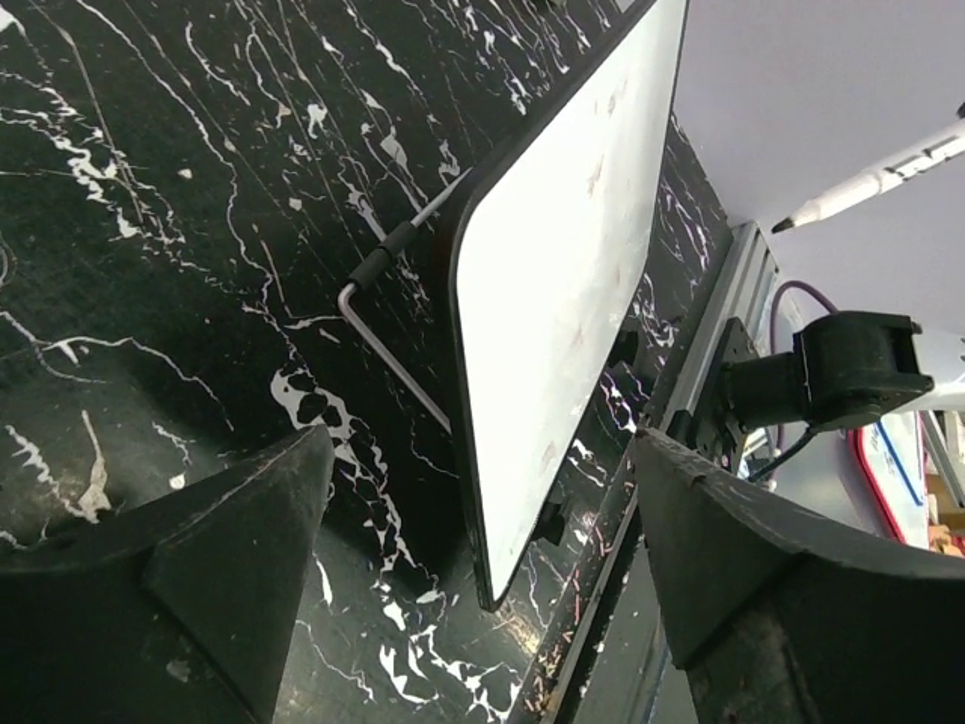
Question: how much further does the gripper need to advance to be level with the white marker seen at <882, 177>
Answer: about 88 millimetres

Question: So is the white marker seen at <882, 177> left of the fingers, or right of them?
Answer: right

